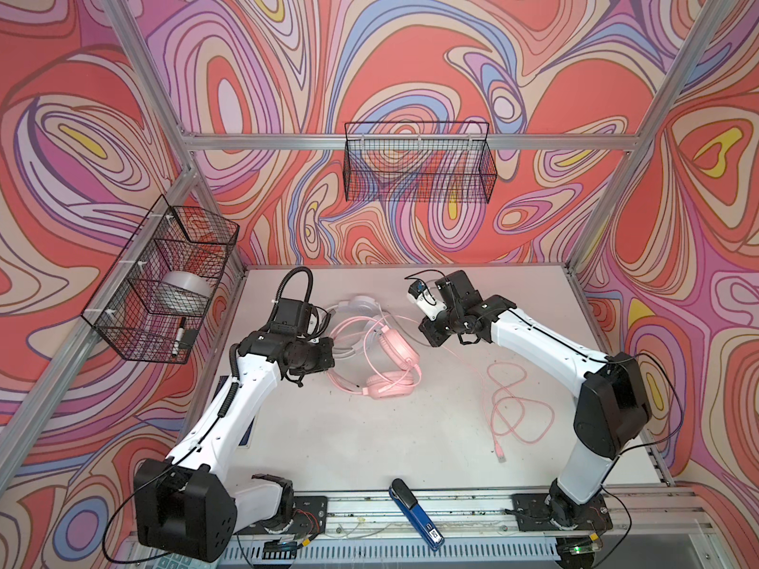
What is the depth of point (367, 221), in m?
1.154
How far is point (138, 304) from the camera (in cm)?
73.0
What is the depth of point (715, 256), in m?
0.720
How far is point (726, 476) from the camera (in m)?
0.696
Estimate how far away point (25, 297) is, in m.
0.531
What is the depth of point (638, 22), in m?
0.767
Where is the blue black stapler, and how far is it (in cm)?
(427, 528), 69.3 cm
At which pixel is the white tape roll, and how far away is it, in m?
(177, 291), 0.709 m
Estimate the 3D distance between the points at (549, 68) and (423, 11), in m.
0.326
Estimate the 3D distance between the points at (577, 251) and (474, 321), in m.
0.813
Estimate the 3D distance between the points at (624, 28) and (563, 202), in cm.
44.9
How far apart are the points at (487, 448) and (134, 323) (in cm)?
83.3
